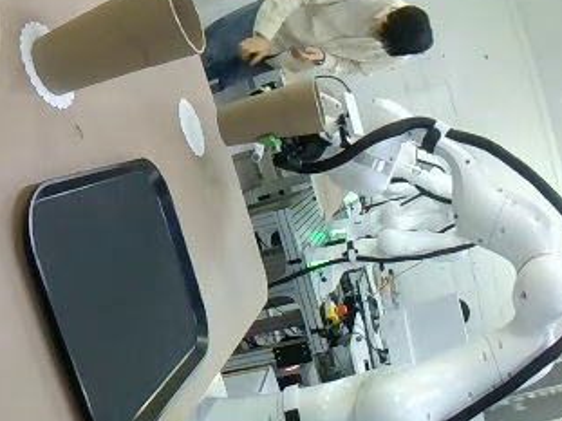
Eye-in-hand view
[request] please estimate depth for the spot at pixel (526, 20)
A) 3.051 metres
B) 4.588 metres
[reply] B
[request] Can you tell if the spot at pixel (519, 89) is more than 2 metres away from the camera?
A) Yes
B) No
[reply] A
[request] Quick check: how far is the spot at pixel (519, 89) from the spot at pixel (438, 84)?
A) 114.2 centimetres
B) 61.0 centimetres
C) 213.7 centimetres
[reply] B
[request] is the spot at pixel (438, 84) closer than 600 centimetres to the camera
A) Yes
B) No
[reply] A
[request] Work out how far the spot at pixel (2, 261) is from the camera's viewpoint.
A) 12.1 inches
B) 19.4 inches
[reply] B
